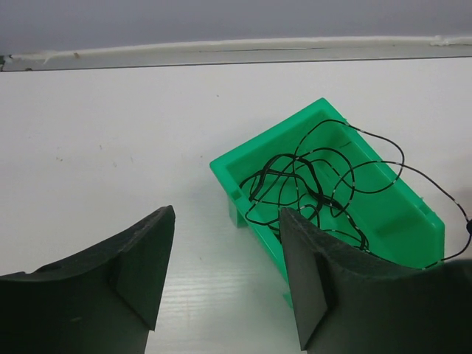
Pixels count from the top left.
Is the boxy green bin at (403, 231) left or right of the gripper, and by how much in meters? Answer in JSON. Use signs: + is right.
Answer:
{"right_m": 0.142}
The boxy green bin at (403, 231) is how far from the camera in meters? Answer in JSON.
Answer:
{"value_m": 0.236}
